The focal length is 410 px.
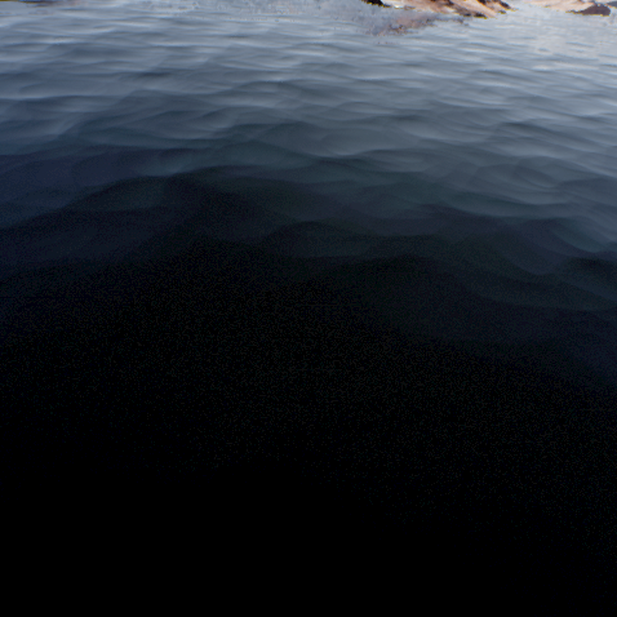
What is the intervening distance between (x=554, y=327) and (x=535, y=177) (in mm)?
14415

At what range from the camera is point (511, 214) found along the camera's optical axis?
68.1ft

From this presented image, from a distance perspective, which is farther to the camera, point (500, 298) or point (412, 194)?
point (412, 194)

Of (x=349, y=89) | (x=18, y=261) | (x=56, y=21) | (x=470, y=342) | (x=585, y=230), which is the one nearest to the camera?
(x=470, y=342)

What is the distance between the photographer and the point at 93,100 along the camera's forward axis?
2732cm

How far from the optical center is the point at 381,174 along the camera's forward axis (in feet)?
75.3

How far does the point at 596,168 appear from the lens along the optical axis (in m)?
27.2

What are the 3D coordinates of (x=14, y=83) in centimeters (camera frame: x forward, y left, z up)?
(2827, 1962, 1507)

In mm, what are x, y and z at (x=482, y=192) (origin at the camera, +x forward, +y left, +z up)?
(22419, -9476, 6294)

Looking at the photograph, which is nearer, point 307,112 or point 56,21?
point 307,112

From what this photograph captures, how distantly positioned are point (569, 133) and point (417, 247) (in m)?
24.7

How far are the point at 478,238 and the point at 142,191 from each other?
15376mm

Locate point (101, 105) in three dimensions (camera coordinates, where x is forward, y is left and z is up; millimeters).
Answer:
(26734, 13146, 12925)

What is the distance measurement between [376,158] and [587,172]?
14088 millimetres

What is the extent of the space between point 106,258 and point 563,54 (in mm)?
77606

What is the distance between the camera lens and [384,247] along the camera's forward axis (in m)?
17.4

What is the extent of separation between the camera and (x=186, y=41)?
4331cm

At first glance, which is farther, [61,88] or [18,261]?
[61,88]

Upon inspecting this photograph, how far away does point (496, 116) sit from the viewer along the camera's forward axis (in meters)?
34.0

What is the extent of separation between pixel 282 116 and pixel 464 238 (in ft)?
54.5

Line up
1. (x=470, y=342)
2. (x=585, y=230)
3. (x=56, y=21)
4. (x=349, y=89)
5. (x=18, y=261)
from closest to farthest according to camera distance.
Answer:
1. (x=470, y=342)
2. (x=18, y=261)
3. (x=585, y=230)
4. (x=349, y=89)
5. (x=56, y=21)

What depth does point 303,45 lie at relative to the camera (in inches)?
1897

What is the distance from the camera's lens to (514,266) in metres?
17.2
